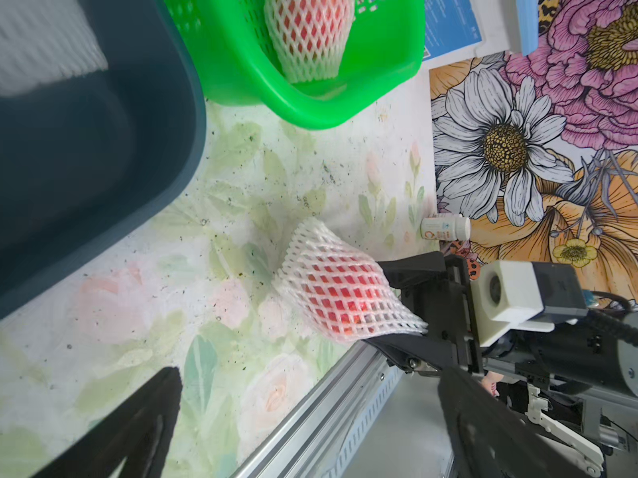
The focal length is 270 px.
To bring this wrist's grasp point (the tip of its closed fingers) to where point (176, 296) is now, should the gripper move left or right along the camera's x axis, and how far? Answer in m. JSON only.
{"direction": "left", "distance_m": 0.095}

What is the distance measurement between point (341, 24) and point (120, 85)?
164 mm

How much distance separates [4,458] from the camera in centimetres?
12.4

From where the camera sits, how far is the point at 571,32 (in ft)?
1.637

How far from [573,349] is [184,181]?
294 millimetres

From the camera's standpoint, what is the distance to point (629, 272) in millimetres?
537

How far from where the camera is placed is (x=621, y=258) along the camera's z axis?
539 mm

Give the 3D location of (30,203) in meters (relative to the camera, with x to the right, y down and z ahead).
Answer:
(-0.137, -0.016, 0.124)

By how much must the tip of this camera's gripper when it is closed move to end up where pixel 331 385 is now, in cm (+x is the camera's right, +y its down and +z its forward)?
(1.6, 11.4, 22.5)

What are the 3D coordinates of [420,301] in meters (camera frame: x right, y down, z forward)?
(0.098, 0.056, 0.263)

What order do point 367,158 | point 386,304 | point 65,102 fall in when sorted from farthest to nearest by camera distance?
point 367,158 → point 386,304 → point 65,102

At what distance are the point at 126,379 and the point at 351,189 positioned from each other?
0.283 m

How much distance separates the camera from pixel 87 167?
13.9 centimetres

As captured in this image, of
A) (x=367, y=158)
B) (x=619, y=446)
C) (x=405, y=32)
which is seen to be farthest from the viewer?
(x=619, y=446)

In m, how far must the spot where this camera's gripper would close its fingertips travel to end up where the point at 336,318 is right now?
0.109

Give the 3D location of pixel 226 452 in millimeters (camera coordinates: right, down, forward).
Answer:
(-73, 157, 214)

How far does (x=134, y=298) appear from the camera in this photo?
0.530 ft

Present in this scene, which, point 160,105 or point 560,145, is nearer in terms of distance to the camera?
point 160,105

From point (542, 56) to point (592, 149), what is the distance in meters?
0.196

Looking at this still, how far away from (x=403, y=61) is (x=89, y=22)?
0.232 metres

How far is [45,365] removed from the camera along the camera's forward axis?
0.133m

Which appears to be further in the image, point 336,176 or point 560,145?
point 560,145

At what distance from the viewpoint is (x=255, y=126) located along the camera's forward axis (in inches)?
8.98

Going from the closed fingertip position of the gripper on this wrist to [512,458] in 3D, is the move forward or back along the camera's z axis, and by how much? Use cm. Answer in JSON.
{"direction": "back", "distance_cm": 3.1}

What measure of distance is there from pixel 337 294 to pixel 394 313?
5.2 cm

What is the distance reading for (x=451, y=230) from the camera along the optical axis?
514 mm

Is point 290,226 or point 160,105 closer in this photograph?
point 160,105
